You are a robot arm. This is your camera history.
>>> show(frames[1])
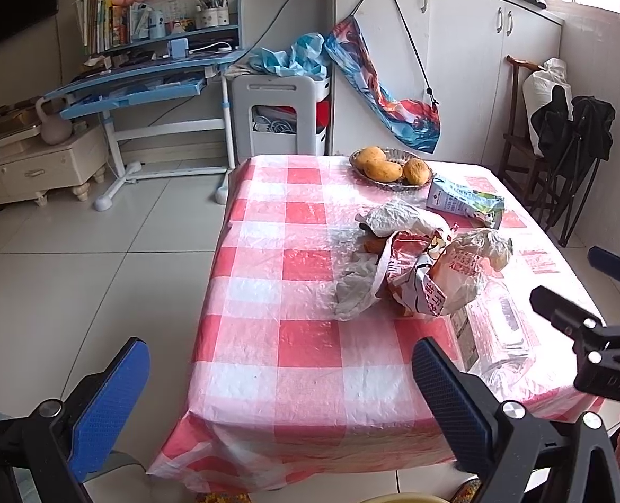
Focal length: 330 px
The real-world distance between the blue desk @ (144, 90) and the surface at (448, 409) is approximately one hundred sixteen centimetres.
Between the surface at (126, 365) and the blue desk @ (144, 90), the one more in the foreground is the surface at (126, 365).
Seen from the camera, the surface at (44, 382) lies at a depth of sixty centimetres.
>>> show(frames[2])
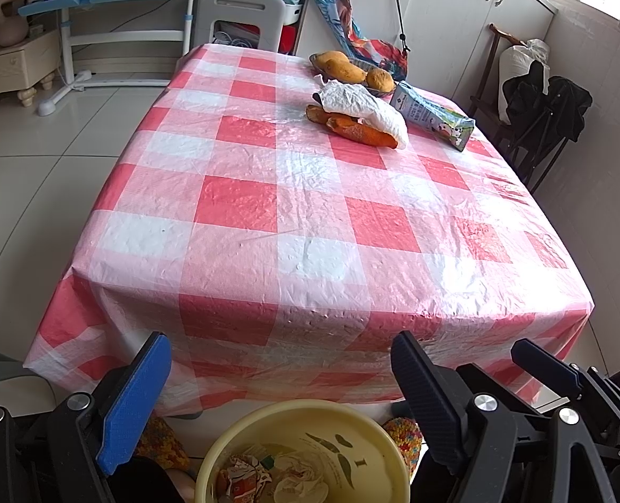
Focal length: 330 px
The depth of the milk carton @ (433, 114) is thirty-nine centimetres.
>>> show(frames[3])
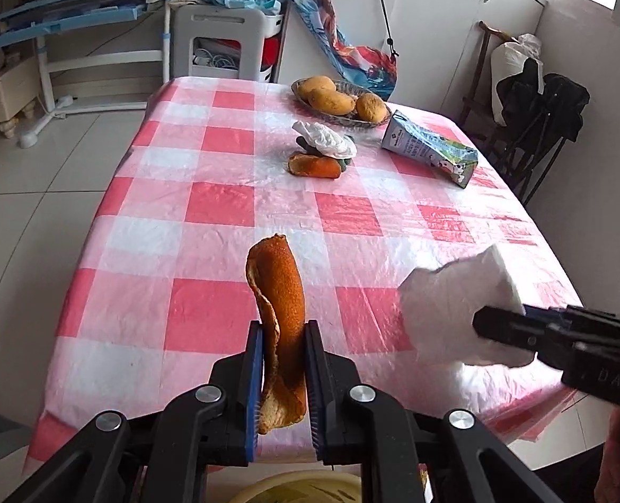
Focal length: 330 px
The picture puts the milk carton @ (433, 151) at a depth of thirty-six centimetres.
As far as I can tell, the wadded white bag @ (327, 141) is thirty centimetres from the camera.
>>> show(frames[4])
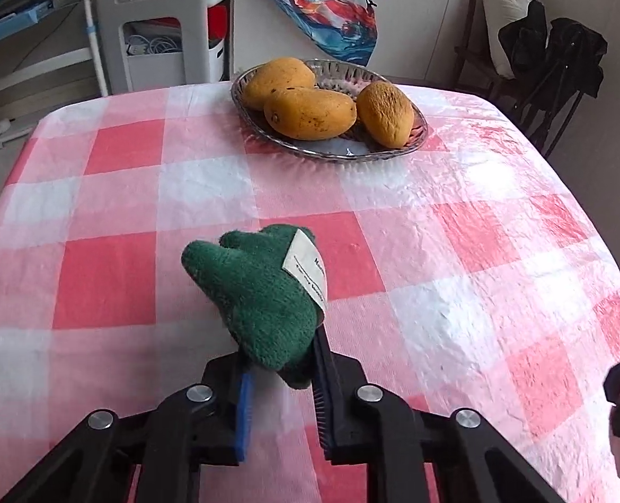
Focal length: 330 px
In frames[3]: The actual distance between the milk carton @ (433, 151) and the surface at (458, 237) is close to eleven centimetres.
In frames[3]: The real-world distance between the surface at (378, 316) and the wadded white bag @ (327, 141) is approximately seventeen centimetres.
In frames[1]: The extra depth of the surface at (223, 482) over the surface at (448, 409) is twenty-five centimetres.
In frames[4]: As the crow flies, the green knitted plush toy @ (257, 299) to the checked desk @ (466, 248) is fifteen centimetres.
